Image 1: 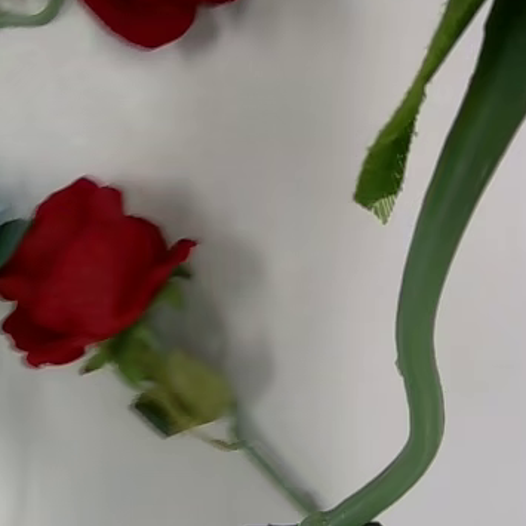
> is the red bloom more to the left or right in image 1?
left
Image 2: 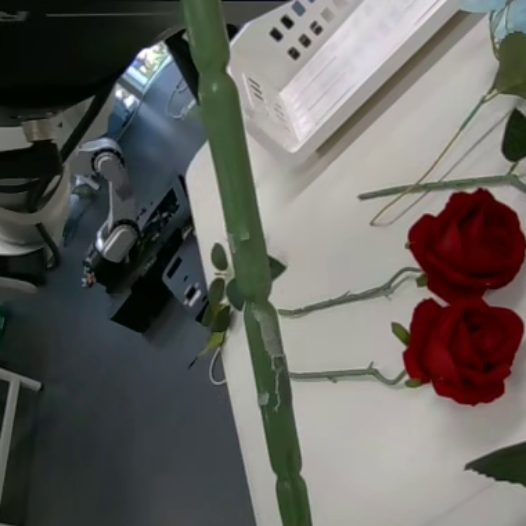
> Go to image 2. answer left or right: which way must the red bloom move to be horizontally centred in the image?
left
